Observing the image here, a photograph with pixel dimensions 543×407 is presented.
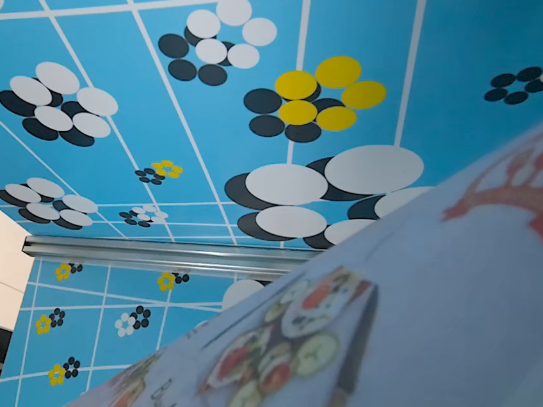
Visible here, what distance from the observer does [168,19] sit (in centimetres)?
30.9

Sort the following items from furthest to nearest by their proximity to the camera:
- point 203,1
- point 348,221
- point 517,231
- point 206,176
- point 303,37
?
point 348,221
point 206,176
point 303,37
point 203,1
point 517,231

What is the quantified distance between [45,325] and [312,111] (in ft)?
1.895

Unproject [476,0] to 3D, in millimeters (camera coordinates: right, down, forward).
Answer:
(115, -112, 299)

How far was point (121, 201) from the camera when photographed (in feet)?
1.898

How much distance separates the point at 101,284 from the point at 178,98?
17.13 inches

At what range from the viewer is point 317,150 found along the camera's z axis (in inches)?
17.38

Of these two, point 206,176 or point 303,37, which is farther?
point 206,176

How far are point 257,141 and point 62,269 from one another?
48.7 centimetres

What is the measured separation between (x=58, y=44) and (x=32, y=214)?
418 millimetres

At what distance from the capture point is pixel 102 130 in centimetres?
43.7

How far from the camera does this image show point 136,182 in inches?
20.67

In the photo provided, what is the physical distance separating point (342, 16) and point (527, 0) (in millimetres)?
100

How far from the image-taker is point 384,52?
1.095ft

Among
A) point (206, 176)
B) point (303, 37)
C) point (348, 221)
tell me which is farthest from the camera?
point (348, 221)

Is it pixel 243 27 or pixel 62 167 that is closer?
pixel 243 27

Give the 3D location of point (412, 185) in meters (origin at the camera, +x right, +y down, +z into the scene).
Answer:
(0.134, -0.016, 0.490)

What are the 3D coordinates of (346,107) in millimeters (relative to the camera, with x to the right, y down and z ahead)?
(56, -73, 385)

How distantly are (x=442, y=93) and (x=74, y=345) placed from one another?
61.1cm

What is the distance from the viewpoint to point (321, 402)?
0.082m

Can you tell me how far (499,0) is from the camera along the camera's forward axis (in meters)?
0.300

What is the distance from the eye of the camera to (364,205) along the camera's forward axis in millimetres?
532

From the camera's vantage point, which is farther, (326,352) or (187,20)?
(187,20)
